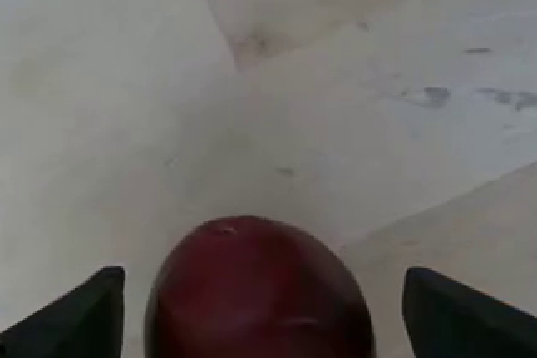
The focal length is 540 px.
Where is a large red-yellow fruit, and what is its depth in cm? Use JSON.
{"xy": [258, 318], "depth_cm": 9.0}
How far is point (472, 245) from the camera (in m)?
0.12
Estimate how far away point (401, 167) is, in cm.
12.3
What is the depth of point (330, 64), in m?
0.12
